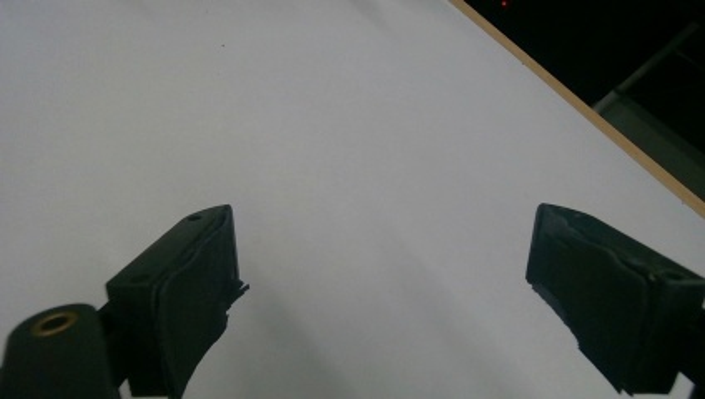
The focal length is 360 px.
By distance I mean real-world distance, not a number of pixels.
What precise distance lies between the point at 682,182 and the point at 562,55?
2.146ft

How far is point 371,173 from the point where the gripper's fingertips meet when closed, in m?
0.10

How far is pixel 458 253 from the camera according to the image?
19.3 cm

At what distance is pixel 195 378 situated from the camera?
4.67 inches

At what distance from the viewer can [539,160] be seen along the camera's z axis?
28.0cm

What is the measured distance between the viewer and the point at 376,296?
0.16 meters

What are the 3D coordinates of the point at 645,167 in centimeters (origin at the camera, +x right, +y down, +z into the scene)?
(32.2, -3.5, 39.2)

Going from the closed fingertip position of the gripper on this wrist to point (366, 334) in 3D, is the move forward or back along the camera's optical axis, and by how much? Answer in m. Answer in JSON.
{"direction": "forward", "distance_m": 0.036}

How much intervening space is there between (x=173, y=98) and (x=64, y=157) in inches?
2.28

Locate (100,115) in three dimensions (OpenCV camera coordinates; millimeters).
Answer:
(-114, -38, 163)

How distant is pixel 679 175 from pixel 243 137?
5.643 feet

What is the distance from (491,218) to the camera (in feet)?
0.72

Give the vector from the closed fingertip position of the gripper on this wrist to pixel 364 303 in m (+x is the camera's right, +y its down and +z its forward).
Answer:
(-0.003, 0.039, 0.044)

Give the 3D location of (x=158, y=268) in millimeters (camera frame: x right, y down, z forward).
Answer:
(-34, 12, 63)

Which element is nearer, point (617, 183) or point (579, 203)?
point (579, 203)

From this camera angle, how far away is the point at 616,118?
1401 millimetres

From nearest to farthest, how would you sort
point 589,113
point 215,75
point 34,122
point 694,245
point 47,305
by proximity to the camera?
point 47,305
point 34,122
point 215,75
point 694,245
point 589,113

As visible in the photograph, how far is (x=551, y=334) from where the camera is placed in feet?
0.60

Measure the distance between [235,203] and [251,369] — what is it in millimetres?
70

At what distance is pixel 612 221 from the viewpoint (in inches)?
10.44

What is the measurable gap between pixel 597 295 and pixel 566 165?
10.03 inches

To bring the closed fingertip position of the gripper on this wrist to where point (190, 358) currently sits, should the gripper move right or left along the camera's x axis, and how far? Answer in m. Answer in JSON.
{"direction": "left", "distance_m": 0.039}

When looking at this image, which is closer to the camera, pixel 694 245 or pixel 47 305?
pixel 47 305

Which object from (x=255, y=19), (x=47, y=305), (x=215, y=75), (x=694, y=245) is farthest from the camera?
(x=694, y=245)

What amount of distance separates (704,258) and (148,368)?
1.240ft

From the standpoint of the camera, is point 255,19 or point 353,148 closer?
point 353,148

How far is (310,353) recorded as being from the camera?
136 mm
